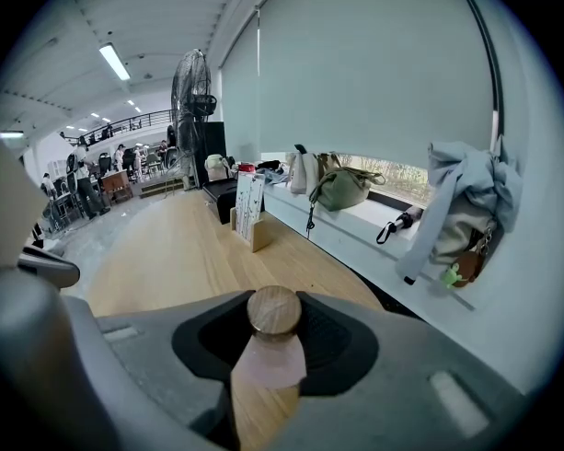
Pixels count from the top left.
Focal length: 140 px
Euclidean the surface at x=370, y=295–the surface at x=267, y=231 (centimetres): 20.7
viewer distance to the surface at x=357, y=162 (centimetres): 82.5
distance between the surface at x=186, y=233 and the surface at x=229, y=150 (centimetres): 246.8
the surface at x=370, y=295 depth estimate (centimetres): 17.1
camera-to-surface at x=186, y=233 distance (centimetres): 32.1
